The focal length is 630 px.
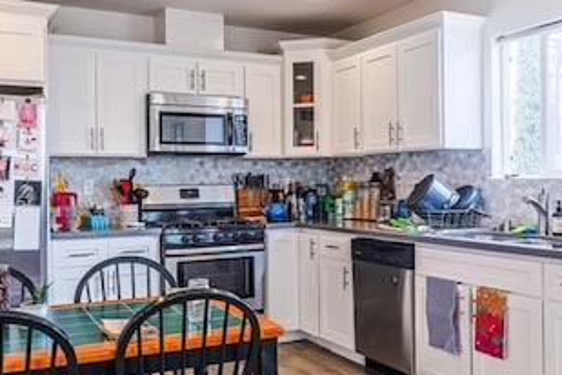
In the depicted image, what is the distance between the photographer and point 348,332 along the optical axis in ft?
14.2

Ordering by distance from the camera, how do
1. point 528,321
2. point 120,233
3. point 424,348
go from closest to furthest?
point 528,321 → point 424,348 → point 120,233

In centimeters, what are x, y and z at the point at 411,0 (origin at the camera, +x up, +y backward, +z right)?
(139, -476, 98)

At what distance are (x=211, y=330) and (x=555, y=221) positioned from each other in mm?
2240

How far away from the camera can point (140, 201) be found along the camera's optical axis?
4760mm

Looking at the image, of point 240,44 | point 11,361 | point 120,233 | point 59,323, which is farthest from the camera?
point 240,44

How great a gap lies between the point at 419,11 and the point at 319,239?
6.07ft

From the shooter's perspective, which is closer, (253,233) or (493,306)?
(493,306)

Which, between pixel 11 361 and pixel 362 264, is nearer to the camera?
pixel 11 361

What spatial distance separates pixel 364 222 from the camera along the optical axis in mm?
4727

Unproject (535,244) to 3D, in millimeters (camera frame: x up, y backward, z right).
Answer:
(-282, -3114, 1250)

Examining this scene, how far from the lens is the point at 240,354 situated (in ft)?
6.79

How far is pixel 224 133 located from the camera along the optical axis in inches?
192

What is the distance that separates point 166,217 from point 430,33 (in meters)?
2.40

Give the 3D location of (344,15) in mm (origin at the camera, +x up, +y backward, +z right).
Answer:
(1402, -5189, 519)

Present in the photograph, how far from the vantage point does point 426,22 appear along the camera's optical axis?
13.5ft

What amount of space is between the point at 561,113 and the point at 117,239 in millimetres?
2926

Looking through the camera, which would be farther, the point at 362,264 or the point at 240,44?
the point at 240,44

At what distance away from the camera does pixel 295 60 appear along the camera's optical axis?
17.0 feet

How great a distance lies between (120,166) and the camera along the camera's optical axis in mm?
4879

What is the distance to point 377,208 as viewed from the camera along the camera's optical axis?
4920 millimetres

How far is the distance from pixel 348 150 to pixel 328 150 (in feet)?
0.78

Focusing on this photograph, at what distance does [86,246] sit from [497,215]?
267cm
